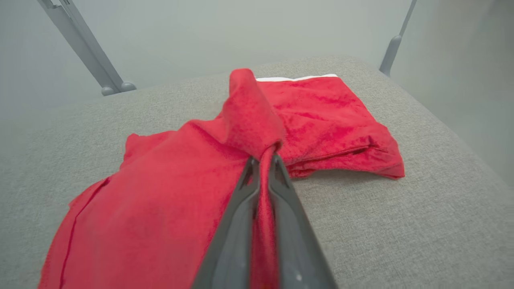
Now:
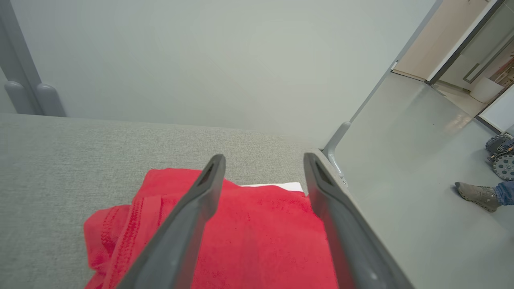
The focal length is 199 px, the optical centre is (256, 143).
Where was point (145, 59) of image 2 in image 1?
[186, 35]
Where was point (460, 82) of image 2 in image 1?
out of view
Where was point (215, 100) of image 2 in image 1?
[253, 54]
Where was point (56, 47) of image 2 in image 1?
[122, 48]
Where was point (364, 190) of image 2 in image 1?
[437, 108]
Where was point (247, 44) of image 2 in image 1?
out of view
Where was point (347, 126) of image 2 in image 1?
[398, 40]
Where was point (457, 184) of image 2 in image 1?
out of view
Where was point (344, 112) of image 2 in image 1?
[391, 24]
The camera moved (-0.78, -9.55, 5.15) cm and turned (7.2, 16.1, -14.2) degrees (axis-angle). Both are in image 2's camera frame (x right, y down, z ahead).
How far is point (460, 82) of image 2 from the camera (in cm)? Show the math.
Same point in image 1: out of view, so can't triangulate
Depth by eye ≈ 310.4 cm
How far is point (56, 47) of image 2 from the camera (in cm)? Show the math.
Same point in image 1: (122, 48)
Lens distortion: too large to triangulate
Depth by eye ≈ 41.7 cm
